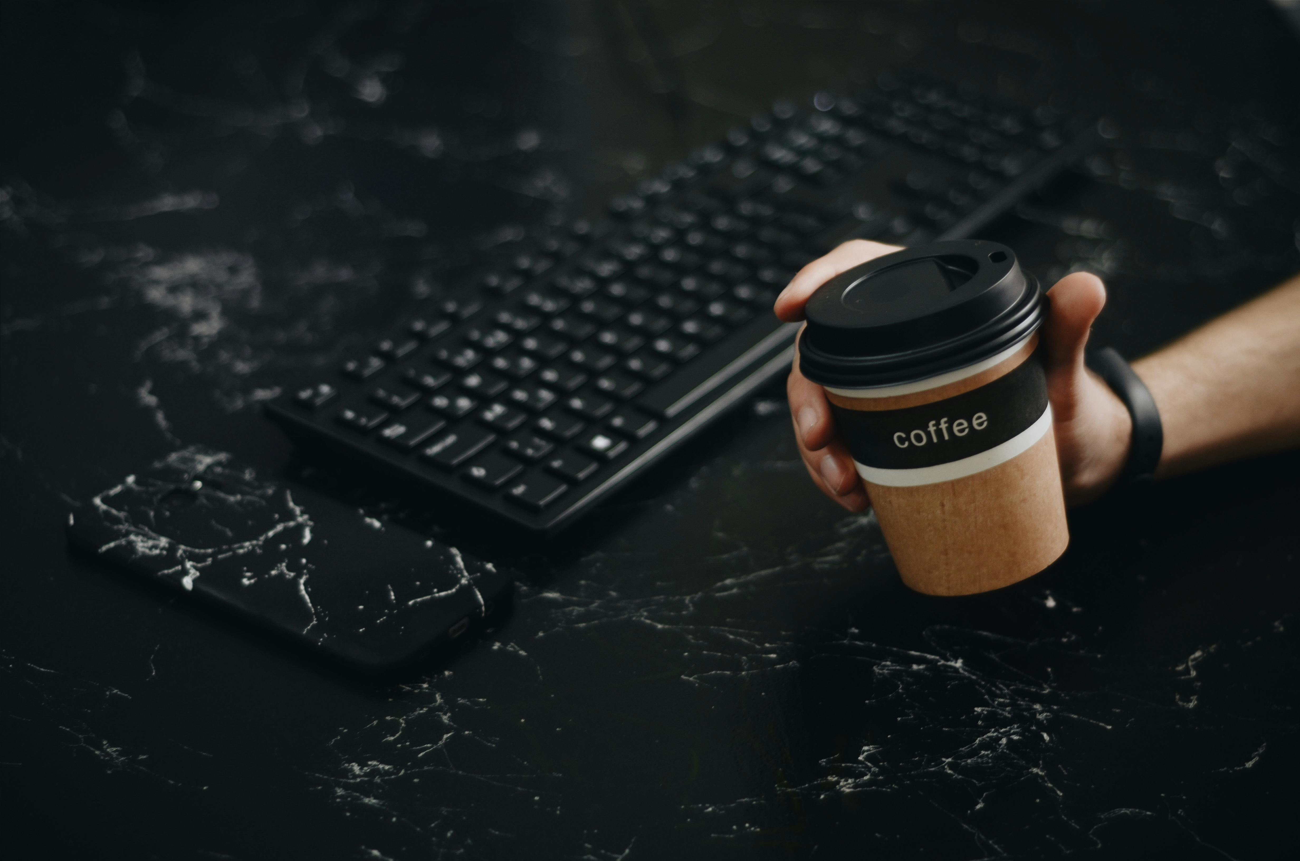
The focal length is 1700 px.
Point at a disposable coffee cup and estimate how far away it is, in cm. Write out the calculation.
Position in the image: (945, 410)
Opposite edges: (898, 251), (995, 587)
Size in pixels = sqrt((995 - 898)^2 + (587 - 251)^2) = 350 px
Real size ≈ 11.8 cm
Distance from the camera = focal length * real size / size in pixels = 1700 * 11.8 / 350 = 57.3 cm
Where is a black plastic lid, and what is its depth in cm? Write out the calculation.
Position in the image: (919, 315)
Opposite edges: (800, 346), (1036, 281)
Size in pixels = sqrt((1036 - 800)^2 + (346 - 281)^2) = 245 px
Real size ≈ 8.1 cm
Distance from the camera = focal length * real size / size in pixels = 1700 * 8.1 / 245 = 56.2 cm
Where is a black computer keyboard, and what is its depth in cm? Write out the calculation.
Position in the image: (664, 298)
Opposite edges: (314, 441), (1087, 129)
Size in pixels = sqrt((1087 - 314)^2 + (441 - 129)^2) = 834 px
Real size ≈ 37.3 cm
Distance from the camera = focal length * real size / size in pixels = 1700 * 37.3 / 834 = 76.0 cm
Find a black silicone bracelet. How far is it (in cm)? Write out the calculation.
Position in the image: (1136, 410)
Opposite edges: (1110, 347), (1153, 474)
Size in pixels = sqrt((1153 - 1110)^2 + (474 - 347)^2) = 134 px
Real size ≈ 5.4 cm
Distance from the camera = focal length * real size / size in pixels = 1700 * 5.4 / 134 = 68.5 cm
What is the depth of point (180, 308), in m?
0.827
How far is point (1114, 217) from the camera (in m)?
0.892
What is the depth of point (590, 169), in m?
0.959
